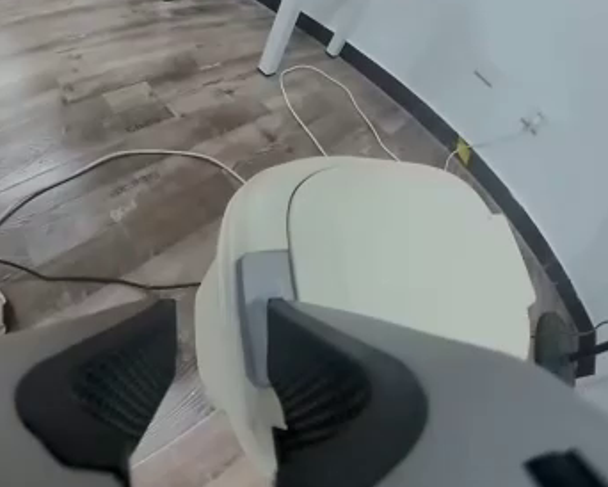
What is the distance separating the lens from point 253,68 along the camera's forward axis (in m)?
0.87

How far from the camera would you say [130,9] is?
723 mm

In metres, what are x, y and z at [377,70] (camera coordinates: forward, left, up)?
(1.170, -0.404, 0.797)

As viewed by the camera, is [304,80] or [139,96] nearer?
[139,96]

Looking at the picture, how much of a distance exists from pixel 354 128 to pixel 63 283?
1.01m

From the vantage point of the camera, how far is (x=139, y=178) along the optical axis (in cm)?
53.3

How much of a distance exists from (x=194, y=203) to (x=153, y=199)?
0.10 metres

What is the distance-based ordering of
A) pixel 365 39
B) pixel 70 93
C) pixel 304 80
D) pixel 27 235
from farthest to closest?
pixel 365 39
pixel 304 80
pixel 70 93
pixel 27 235

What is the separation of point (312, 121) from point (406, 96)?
0.62 meters

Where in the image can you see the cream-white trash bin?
(397, 244)

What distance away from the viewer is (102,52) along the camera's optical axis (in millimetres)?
590

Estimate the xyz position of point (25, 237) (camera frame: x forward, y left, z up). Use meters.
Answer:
(0.371, 0.551, -0.026)

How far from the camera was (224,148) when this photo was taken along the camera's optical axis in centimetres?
67.3

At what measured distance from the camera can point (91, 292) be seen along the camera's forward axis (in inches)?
16.68

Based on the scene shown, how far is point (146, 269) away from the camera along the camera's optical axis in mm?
490

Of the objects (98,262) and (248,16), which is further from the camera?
(248,16)

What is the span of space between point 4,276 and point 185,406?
0.44m

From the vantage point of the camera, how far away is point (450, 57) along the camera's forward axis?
979 mm
